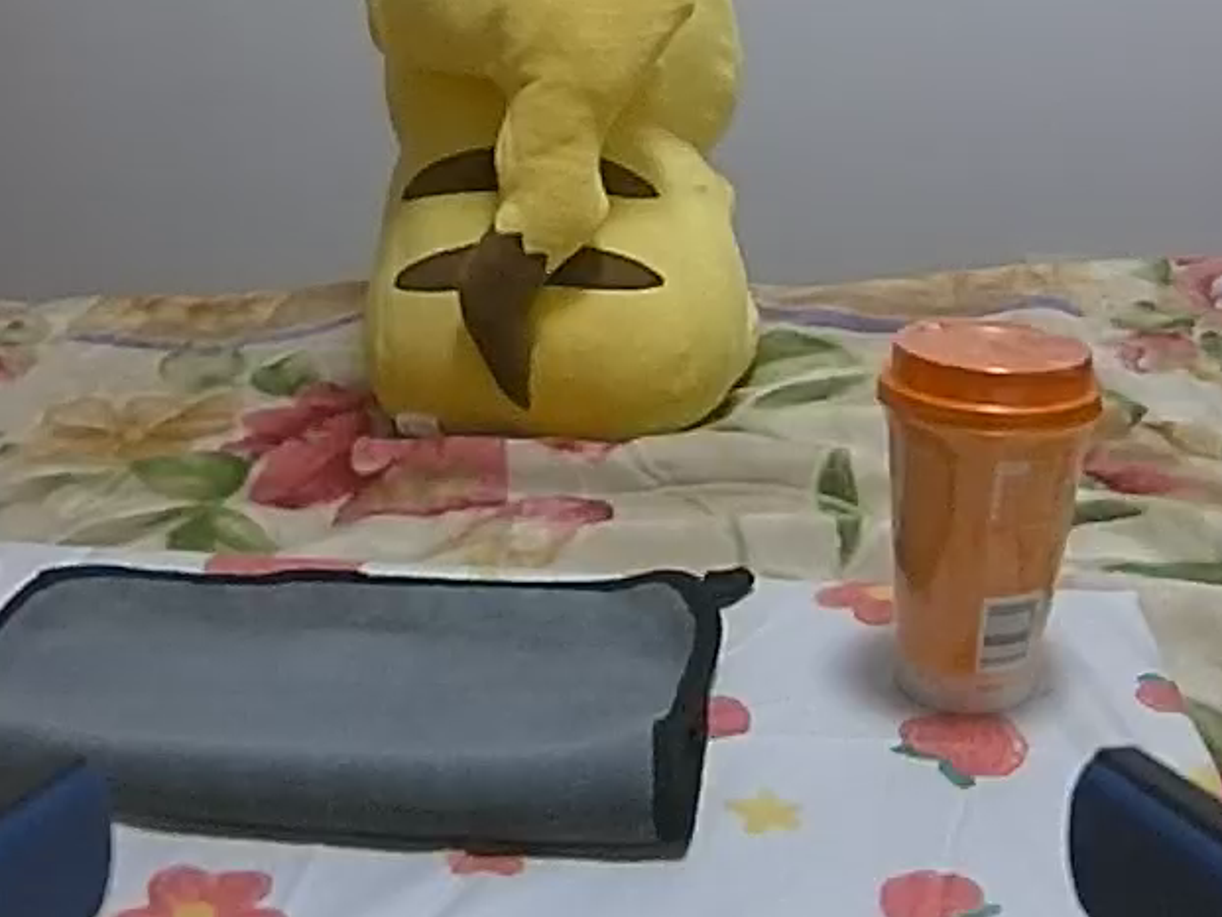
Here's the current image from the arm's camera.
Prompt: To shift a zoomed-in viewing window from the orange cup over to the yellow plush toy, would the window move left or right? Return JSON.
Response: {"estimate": "left"}

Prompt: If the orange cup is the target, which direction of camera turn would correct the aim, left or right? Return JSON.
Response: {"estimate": "right"}

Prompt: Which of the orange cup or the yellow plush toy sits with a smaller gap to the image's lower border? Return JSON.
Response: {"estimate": "the orange cup"}

